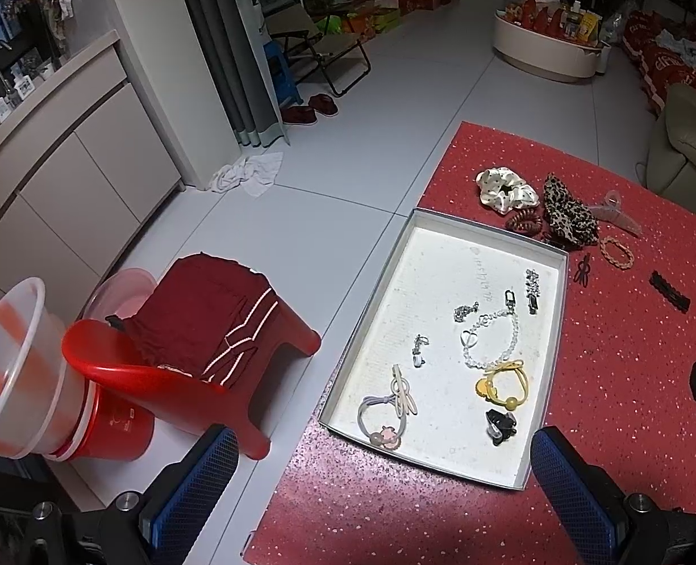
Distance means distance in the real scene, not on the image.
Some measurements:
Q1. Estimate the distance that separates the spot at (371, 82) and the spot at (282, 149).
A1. Roughly 0.78 meters

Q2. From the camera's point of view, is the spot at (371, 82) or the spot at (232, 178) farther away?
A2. The spot at (371, 82)

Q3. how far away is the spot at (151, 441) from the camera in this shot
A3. Roughly 0.92 meters

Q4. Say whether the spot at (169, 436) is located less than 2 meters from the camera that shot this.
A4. Yes

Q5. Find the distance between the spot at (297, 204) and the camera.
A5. Roughly 1.34 meters

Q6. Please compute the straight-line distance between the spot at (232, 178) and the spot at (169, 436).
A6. Roughly 1.09 meters

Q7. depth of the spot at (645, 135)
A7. Roughly 1.44 meters

